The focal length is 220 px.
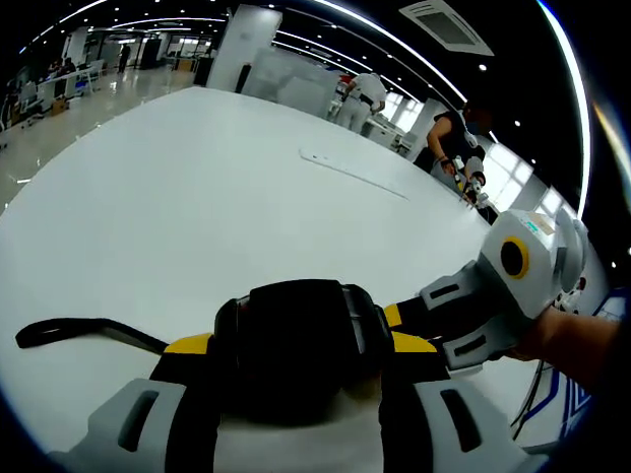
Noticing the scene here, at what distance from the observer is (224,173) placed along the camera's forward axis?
27.7 centimetres

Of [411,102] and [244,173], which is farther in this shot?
[411,102]

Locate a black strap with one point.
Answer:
[75, 330]

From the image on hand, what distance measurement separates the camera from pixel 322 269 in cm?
22.1

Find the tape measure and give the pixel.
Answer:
(293,322)

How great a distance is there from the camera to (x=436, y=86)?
380.1 cm

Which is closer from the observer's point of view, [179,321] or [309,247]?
[179,321]

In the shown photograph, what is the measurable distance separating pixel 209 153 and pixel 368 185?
343 millimetres

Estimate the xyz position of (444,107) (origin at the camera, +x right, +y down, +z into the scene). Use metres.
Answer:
(3.636, -3.606, 4.369)

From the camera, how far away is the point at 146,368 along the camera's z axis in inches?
3.27

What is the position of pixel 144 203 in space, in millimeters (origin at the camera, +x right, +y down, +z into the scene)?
(-187, -37, 179)

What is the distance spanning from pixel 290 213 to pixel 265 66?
3.144 feet

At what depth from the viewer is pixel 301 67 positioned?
0.822 meters

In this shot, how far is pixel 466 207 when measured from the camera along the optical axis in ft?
3.827

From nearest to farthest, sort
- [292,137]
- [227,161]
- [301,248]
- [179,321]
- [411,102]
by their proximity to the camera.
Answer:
[179,321] → [301,248] → [227,161] → [292,137] → [411,102]

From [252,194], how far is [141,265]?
0.165 metres

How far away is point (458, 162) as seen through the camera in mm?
1178

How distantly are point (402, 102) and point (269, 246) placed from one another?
703.3 cm

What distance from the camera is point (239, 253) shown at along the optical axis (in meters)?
0.190
